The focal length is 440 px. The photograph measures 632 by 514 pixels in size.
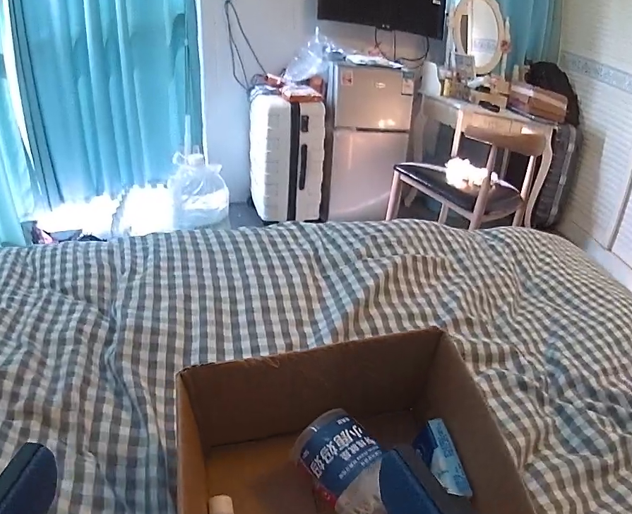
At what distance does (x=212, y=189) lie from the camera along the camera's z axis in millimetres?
1673

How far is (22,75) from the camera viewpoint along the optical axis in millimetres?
1634

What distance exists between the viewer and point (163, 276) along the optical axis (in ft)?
1.721

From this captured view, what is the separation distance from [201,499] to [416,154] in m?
2.338

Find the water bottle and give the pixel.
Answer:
(339, 460)

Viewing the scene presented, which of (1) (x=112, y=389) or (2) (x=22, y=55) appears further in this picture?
(2) (x=22, y=55)

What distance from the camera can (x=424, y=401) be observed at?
1.241ft

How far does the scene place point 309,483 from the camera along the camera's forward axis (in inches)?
12.99

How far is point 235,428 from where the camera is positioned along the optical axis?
0.343m

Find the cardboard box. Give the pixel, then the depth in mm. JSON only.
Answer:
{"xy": [480, 411], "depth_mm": 292}

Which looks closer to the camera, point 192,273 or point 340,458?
point 340,458

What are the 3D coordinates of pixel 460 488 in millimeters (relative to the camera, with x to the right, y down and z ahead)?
(119, 166, 285)

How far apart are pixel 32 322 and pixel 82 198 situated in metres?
2.005

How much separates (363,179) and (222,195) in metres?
0.747

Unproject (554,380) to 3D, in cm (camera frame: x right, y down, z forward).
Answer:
(29.5, 12.9, 45.4)

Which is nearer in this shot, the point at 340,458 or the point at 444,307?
the point at 340,458

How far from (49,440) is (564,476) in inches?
18.69

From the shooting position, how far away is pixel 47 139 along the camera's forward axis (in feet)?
6.211

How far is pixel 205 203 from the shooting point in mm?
1617
